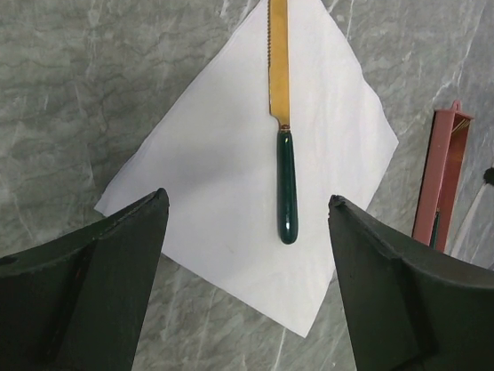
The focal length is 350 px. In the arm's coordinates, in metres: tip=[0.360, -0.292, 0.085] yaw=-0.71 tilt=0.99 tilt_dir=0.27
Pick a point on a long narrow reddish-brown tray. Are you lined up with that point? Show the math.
Long narrow reddish-brown tray: pixel (449, 139)
Where the gripper would land if lowered straight down: (174, 179)
Error right in the picture ≈ 0.306 m
Error up in the picture ≈ 0.017 m
Picture right, in the arm's axes = (cos(yaw), sin(yaw)) = (cos(-0.71), sin(-0.71)) = (0.758, -0.652)
Picture up, in the arm's axes = (-sin(yaw), cos(yaw)) = (0.652, 0.758)
Move = error right · picture right + error up · picture up = 0.306 · (0.758, -0.652) + 0.017 · (0.652, 0.758) = (0.243, -0.187) m
Target = tip + move = (0.360, -0.292) + (0.243, -0.187) = (0.603, -0.479) m
Length of the move = √(0.243² + (-0.187)²) = 0.307 m
Lined up (within 0.02 m)? 0.307 ≥ 0.02, so no
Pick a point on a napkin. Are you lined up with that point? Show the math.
Napkin: pixel (210, 152)
Where the gripper would land if lowered straight down: (174, 179)
Error right in the picture ≈ 0.023 m
Error up in the picture ≈ 0.015 m
Picture right, in the arm's axes = (cos(yaw), sin(yaw)) = (cos(-0.71), sin(-0.71)) = (0.758, -0.652)
Picture up, in the arm's axes = (-sin(yaw), cos(yaw)) = (0.652, 0.758)
Move = error right · picture right + error up · picture up = 0.023 · (0.758, -0.652) + 0.015 · (0.652, 0.758) = (0.027, -0.004) m
Target = tip + move = (0.360, -0.292) + (0.027, -0.004) = (0.387, -0.296) m
Length of the move = √(0.027² + (-0.004)²) = 0.027 m
Lined up (within 0.02 m)? 0.027 ≥ 0.02, so no
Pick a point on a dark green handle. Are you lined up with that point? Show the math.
Dark green handle: pixel (286, 168)
Where the gripper would land if lowered straight down: (174, 179)
Error right in the picture ≈ 0.081 m
Error up in the picture ≈ 0.001 m
Picture right, in the arm's axes = (cos(yaw), sin(yaw)) = (cos(-0.71), sin(-0.71)) = (0.758, -0.652)
Picture up, in the arm's axes = (-sin(yaw), cos(yaw)) = (0.652, 0.758)
Move = error right · picture right + error up · picture up = 0.081 · (0.758, -0.652) + 0.001 · (0.652, 0.758) = (0.062, -0.052) m
Target = tip + move = (0.360, -0.292) + (0.062, -0.052) = (0.422, -0.344) m
Length of the move = √(0.062² + (-0.052)²) = 0.081 m
Lined up (within 0.02 m)? 0.081 ≥ 0.02, so no
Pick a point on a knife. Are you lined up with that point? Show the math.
Knife: pixel (278, 73)
Where the gripper would land if lowered straight down: (174, 179)
Error right in the picture ≈ 0.074 m
Error up in the picture ≈ 0.066 m
Picture right, in the arm's axes = (cos(yaw), sin(yaw)) = (cos(-0.71), sin(-0.71)) = (0.758, -0.652)
Picture up, in the arm's axes = (-sin(yaw), cos(yaw)) = (0.652, 0.758)
Move = error right · picture right + error up · picture up = 0.074 · (0.758, -0.652) + 0.066 · (0.652, 0.758) = (0.099, 0.002) m
Target = tip + move = (0.360, -0.292) + (0.099, 0.002) = (0.459, -0.290) m
Length of the move = √(0.099² + 0.002²) = 0.099 m
Lined up (within 0.02 m)? 0.099 ≥ 0.02, so no
